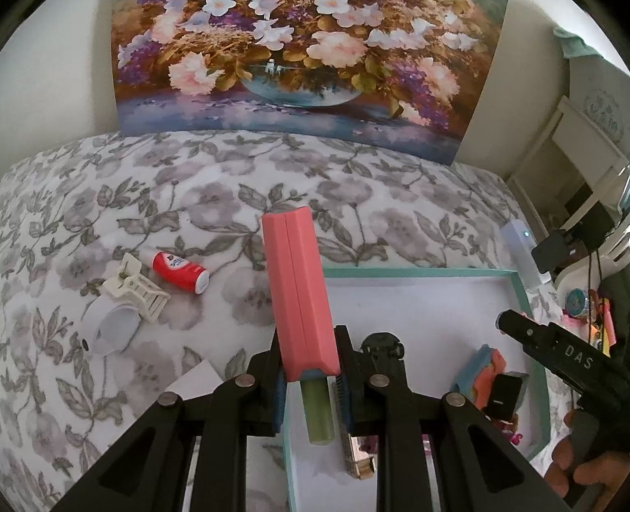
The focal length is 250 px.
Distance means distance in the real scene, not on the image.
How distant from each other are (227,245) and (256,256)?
3.2 cm

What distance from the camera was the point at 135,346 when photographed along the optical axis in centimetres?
16.7

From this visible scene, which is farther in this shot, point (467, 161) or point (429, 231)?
point (467, 161)

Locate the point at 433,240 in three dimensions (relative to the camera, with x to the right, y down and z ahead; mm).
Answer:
(146, -20, 288)

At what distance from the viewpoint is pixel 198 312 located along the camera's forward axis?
0.645 ft

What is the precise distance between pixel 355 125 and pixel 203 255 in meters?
0.29

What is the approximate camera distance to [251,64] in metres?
0.27

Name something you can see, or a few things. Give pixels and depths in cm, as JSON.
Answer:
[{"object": "green cylindrical stick", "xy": [318, 412], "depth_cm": 8.8}, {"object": "cream plastic hair clip", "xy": [138, 292], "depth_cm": 16.2}, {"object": "small black toy car", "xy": [382, 344], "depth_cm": 18.3}, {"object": "long pink rectangular plastic case", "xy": [299, 294], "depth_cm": 9.3}, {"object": "grey floral bedspread", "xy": [211, 190], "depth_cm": 27.0}, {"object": "translucent white lid", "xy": [114, 329], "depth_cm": 15.8}]

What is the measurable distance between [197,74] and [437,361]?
468 mm

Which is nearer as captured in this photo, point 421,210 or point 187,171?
point 187,171

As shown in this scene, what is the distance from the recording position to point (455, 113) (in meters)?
0.32

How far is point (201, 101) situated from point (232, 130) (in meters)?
0.07

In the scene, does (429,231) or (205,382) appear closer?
(205,382)

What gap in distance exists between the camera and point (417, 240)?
0.28m

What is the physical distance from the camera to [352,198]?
299 millimetres

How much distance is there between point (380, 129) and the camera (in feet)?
1.17

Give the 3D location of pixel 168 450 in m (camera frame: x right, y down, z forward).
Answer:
(-0.038, 0.049, 0.042)

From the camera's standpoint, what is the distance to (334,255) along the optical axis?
247 millimetres
